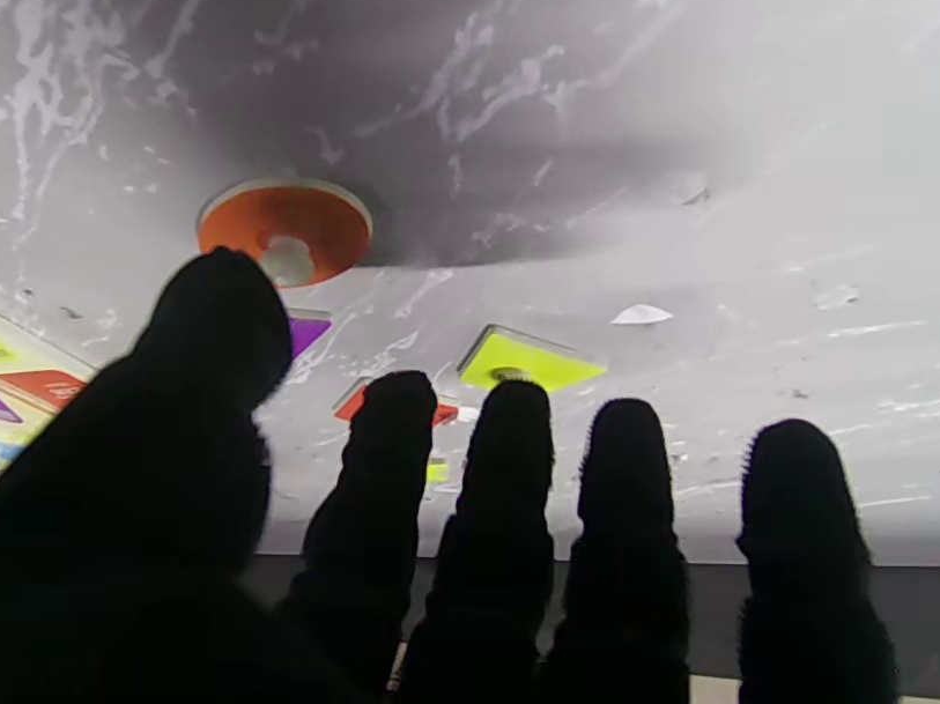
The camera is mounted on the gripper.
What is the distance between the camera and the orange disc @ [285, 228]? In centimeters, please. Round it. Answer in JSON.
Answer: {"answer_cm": 16}
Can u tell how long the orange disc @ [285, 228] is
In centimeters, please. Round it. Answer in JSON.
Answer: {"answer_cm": 5}
